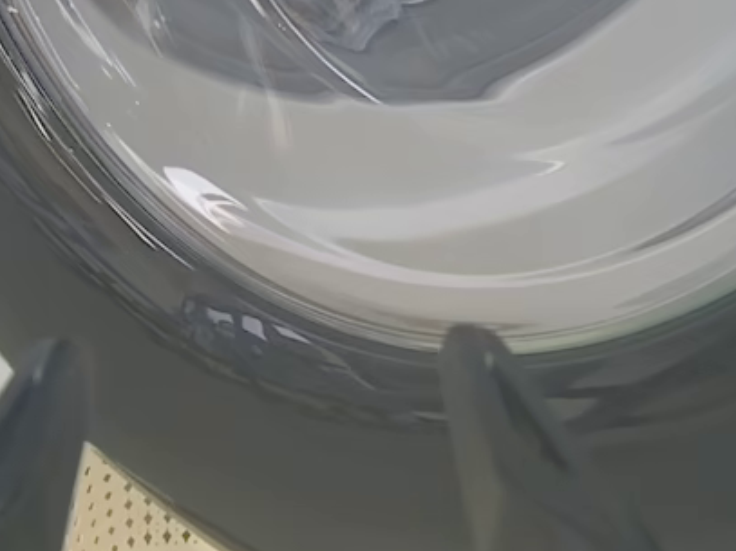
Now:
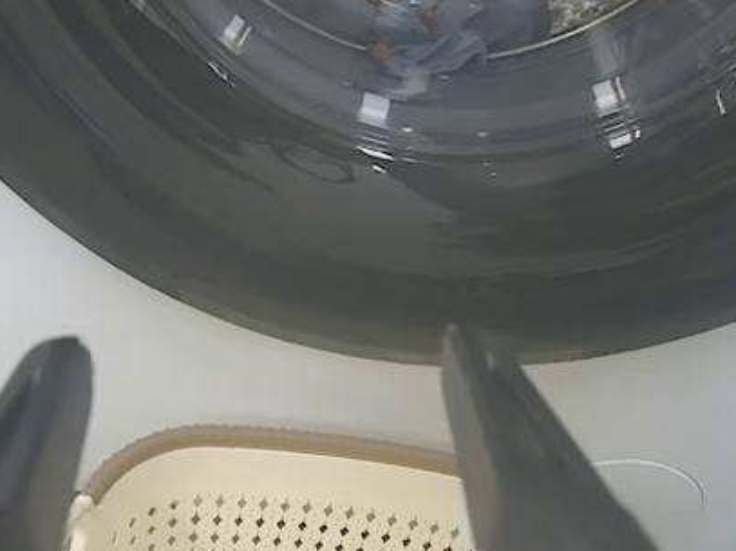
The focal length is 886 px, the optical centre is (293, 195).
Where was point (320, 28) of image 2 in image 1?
out of view
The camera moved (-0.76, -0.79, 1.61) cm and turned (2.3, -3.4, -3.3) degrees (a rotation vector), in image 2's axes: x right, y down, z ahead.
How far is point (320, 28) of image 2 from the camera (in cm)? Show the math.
Same point in image 1: out of view, so can't triangulate
Estimated depth ≈ 41.4 cm
